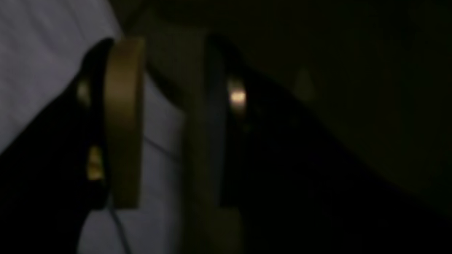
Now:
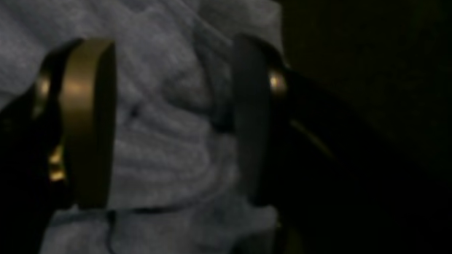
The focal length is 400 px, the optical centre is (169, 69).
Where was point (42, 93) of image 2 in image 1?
on the gripper
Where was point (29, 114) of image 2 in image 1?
on the gripper
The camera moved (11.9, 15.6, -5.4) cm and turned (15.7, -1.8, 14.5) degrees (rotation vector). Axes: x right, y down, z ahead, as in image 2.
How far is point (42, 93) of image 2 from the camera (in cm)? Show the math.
In image 1: it moves with the camera, so can't triangulate
Depth ~ 7.9 cm
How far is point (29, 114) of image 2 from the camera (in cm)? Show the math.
In image 1: it moves with the camera, so can't triangulate
Depth ~ 7.6 cm
